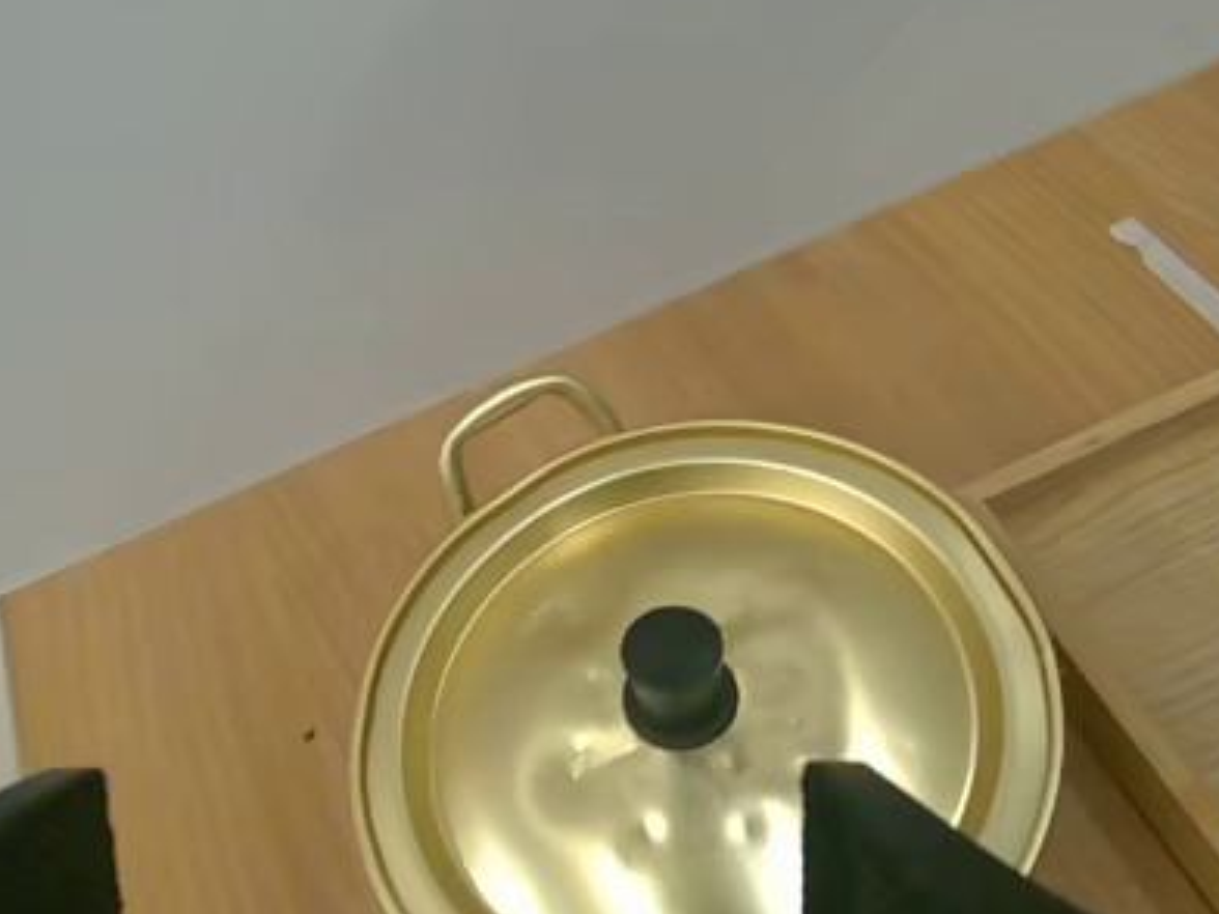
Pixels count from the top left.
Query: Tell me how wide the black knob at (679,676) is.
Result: 2.5cm
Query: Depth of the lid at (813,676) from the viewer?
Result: 28.8cm
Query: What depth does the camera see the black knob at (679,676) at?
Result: 26.7cm
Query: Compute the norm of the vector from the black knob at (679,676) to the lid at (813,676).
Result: 3.9cm
